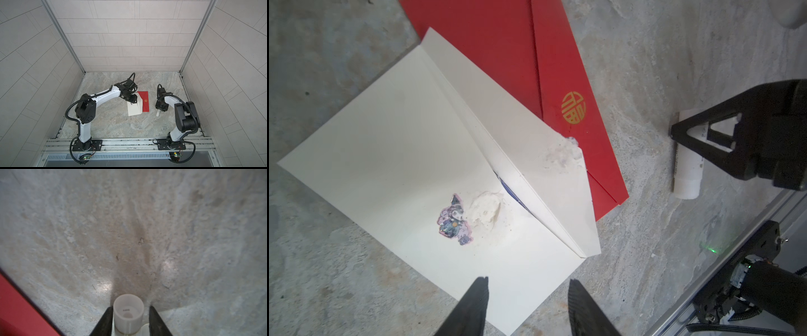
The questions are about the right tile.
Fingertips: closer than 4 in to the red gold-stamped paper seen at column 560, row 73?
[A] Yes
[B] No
[B] No
